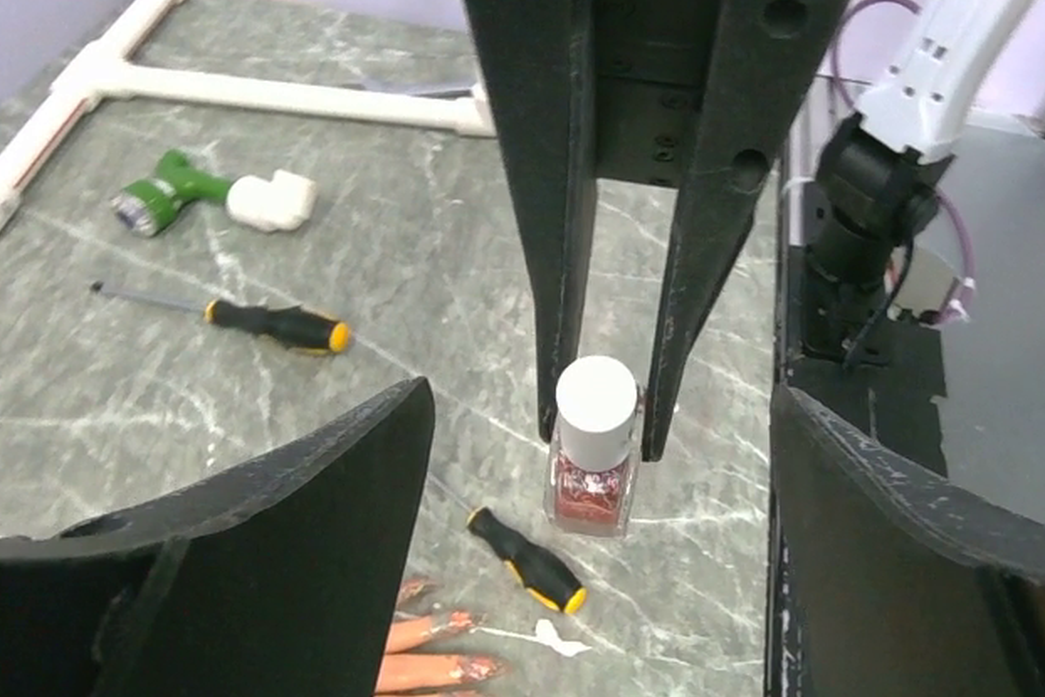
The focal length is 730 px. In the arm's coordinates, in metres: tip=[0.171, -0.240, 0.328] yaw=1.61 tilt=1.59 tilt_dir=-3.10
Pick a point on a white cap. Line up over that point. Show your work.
White cap: at (595, 393)
Where the gripper would land: (601, 400)
Offset right in the image ≈ -0.002 m
Offset up in the image ≈ -0.004 m
Image right, in the arm's axes = (cos(yaw), sin(yaw)) = (cos(1.61), sin(1.61)) = (-0.039, 0.999)
Image up, in the arm's axes = (-sin(yaw), cos(yaw)) = (-0.999, -0.039)
Move = offset right * image right + offset up * image up = -0.002 * (-0.039, 0.999) + (-0.004) * (-0.999, -0.039) = (0.004, -0.002) m
New position = tip + move = (0.171, -0.240) + (0.004, -0.002) = (0.175, -0.242) m
Distance to move = sqrt(0.004^2 + (-0.002)^2) = 0.004 m
Lined up already (within 0.02 m)? 0.004 < 0.02, so yes
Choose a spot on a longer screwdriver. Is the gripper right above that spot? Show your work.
Longer screwdriver: at (294, 326)
Where the gripper would land: (601, 400)
Offset right in the image ≈ -0.206 m
Offset up in the image ≈ 0.231 m
Image right, in the arm's axes = (cos(yaw), sin(yaw)) = (cos(1.61), sin(1.61)) = (-0.039, 0.999)
Image up, in the arm's axes = (-sin(yaw), cos(yaw)) = (-0.999, -0.039)
Move = offset right * image right + offset up * image up = -0.206 * (-0.039, 0.999) + 0.231 * (-0.999, -0.039) = (-0.223, -0.215) m
New position = tip + move = (0.171, -0.240) + (-0.223, -0.215) = (-0.052, -0.455) m
Distance to move = sqrt((-0.223)^2 + (-0.215)^2) = 0.310 m
Lined up (within 0.02 m)? 0.310 >= 0.02, so no
